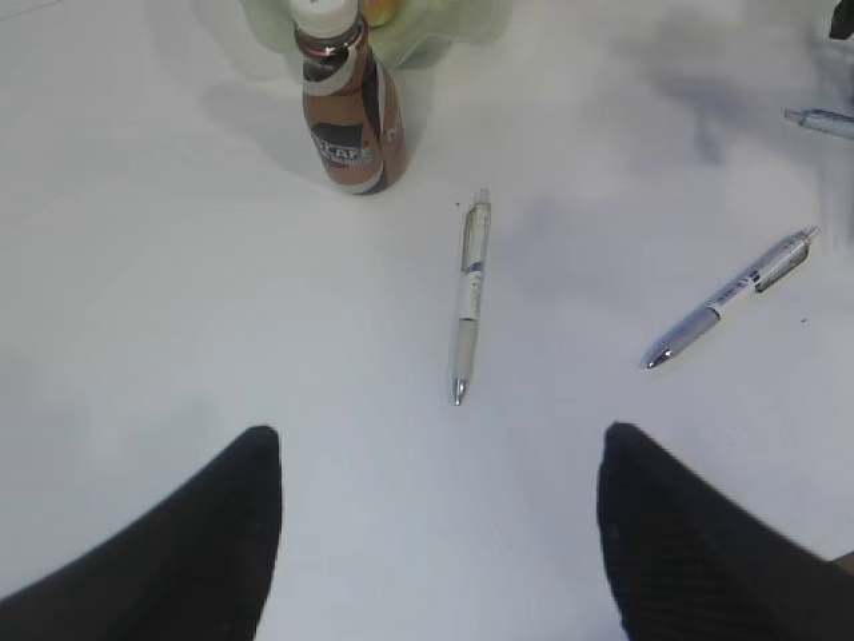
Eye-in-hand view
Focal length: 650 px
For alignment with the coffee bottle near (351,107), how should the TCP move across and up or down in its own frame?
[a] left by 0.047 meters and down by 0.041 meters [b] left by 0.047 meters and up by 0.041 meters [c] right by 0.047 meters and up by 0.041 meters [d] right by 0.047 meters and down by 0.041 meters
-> b
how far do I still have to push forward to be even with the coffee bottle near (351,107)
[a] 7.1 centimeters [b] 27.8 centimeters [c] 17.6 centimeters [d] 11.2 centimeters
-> b
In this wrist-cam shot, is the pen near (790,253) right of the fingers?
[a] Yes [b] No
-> a
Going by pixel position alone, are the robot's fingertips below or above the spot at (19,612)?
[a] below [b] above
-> b
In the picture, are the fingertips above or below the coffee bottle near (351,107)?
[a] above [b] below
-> b
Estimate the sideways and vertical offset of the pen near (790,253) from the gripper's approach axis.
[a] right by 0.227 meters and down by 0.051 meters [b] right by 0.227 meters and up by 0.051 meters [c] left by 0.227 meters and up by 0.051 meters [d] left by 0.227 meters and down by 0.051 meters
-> a
